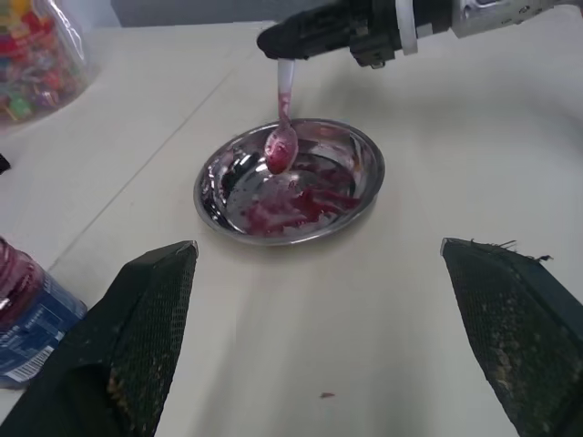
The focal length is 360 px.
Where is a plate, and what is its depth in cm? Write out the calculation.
Pixel: (370, 186)
Opposite edges: (194, 195), (384, 169)
Apparent size = √((384 − 194)² + (195 − 169)²) = 192 px
True size ≈ 13.6 cm
Depth = focal length × true size ÷ apparent size = 360 × 13.6 ÷ 192 = 25.5 cm
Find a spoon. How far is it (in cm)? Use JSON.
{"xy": [282, 147], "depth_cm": 28.2}
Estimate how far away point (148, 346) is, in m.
0.069
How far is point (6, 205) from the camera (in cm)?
33.9
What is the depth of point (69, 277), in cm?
26.1
